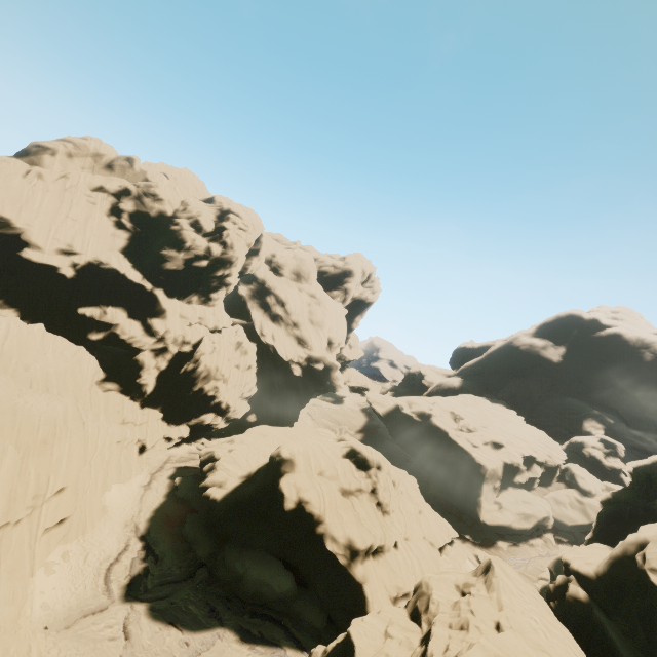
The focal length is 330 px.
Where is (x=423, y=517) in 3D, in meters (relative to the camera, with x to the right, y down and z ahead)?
(10.70, 21.33, 37.00)

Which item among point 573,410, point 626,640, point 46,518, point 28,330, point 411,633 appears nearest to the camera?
point 411,633

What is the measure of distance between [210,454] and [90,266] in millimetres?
28911

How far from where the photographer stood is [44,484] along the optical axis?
77.6ft

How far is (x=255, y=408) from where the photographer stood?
6247cm

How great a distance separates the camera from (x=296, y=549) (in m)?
29.7

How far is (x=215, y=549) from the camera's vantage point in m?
28.9

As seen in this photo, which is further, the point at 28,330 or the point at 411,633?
the point at 28,330

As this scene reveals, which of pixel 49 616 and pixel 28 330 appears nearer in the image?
pixel 49 616

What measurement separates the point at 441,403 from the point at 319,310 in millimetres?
33186

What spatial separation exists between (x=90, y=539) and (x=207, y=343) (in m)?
25.0

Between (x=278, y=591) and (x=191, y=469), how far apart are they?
21841mm

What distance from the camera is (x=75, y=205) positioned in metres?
44.1

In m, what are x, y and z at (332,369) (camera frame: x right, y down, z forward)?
(0.74, 8.38, 67.88)

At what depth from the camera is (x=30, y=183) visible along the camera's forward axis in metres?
42.2

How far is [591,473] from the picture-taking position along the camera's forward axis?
61000 millimetres

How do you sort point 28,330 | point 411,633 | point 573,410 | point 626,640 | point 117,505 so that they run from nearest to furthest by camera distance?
point 411,633
point 626,640
point 117,505
point 28,330
point 573,410

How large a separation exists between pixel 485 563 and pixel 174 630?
21082 millimetres

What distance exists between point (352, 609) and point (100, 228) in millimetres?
52624

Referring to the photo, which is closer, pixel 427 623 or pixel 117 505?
pixel 427 623

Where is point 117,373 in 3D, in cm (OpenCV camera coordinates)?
(-2737, 579, 4262)

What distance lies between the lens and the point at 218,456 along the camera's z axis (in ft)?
123

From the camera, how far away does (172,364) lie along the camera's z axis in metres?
45.3
